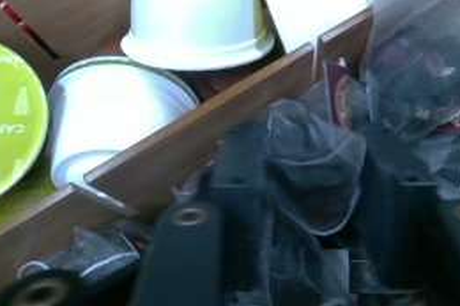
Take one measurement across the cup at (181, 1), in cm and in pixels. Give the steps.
Actual span ~ 4.1 cm
Endpoints: (131, 1), (259, 1)
Span in the image = 259 - 131 = 128 px
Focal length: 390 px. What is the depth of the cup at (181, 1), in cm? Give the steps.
Distance = focal length * actual span / span in the image = 390 * 4.1 / 128 = 12.5 cm
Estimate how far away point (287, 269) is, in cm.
7.5
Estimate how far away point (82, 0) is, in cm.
13.1
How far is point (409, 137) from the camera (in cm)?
10.7
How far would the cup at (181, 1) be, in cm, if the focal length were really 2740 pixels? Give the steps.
Distance = focal length * actual span / span in the image = 2740 * 4.1 / 128 = 87.8 cm
